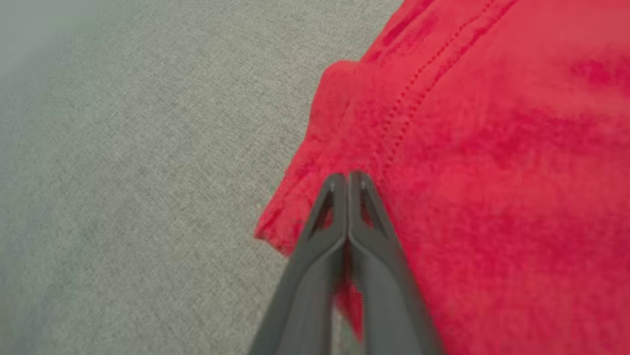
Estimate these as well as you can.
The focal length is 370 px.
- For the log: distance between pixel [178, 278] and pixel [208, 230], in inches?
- 0.9 in
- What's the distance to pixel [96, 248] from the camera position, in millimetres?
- 183 mm
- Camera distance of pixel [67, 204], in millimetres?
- 209 mm
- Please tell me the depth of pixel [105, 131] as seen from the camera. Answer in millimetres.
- 228 mm
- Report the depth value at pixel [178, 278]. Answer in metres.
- 0.155 m
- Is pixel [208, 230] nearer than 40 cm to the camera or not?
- yep
